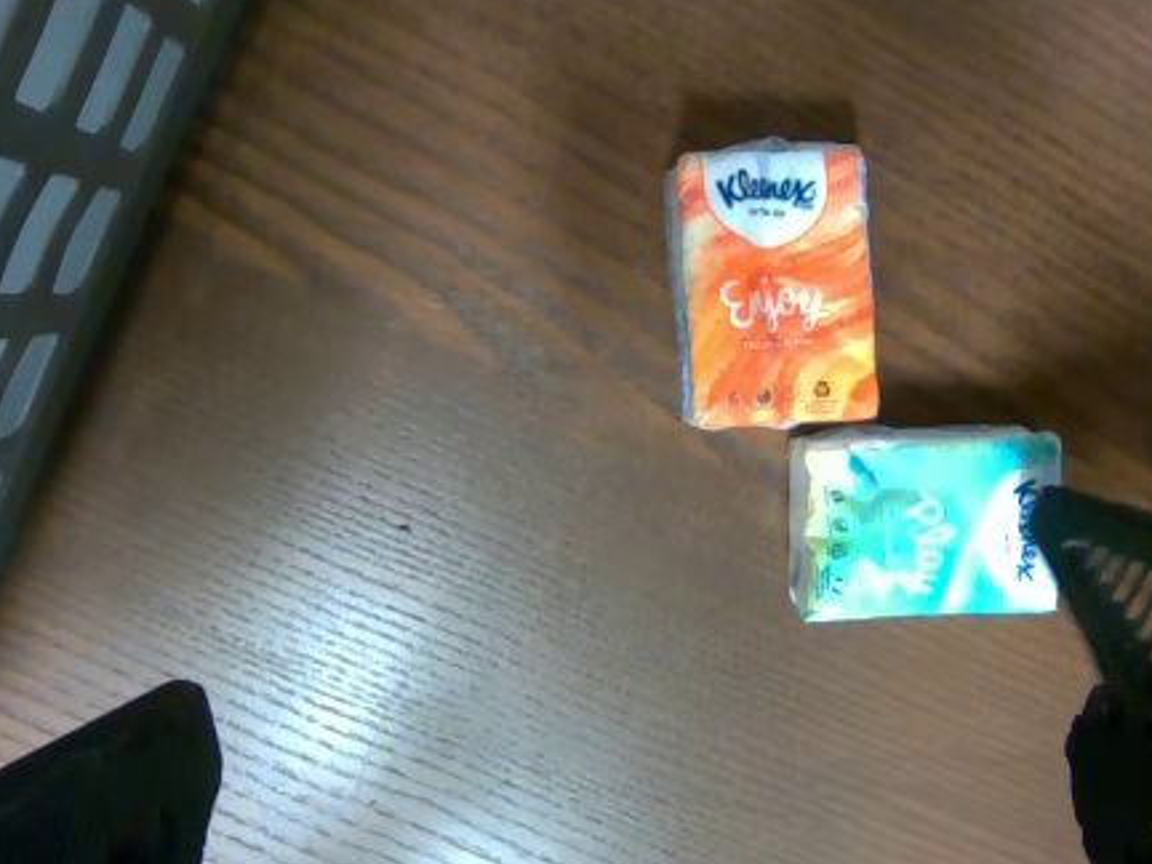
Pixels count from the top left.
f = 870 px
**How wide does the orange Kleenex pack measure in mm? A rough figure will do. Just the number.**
54

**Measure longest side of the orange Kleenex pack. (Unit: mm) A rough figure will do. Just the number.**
76

